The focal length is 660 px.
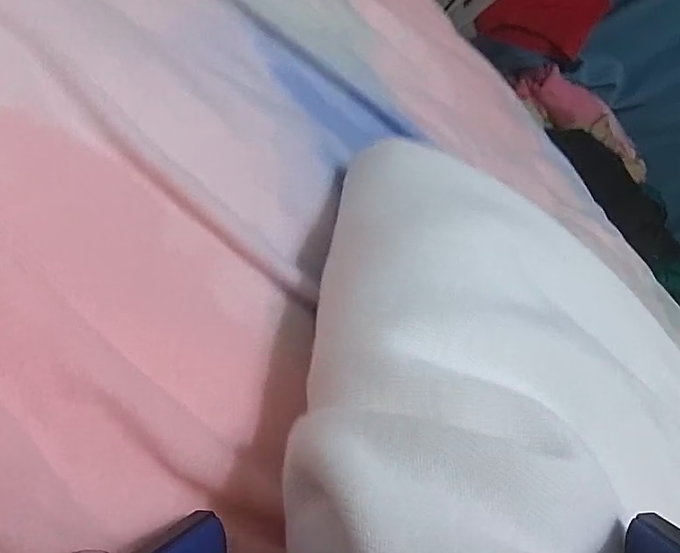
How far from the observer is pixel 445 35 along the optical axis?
62.9cm

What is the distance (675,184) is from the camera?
5.845 feet

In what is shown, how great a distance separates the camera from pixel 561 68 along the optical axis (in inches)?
61.56

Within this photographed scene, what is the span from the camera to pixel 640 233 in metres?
1.239

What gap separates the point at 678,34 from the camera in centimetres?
155.1

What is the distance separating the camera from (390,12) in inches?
20.96

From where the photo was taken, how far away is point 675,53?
1581 millimetres

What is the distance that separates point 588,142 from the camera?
1295 millimetres
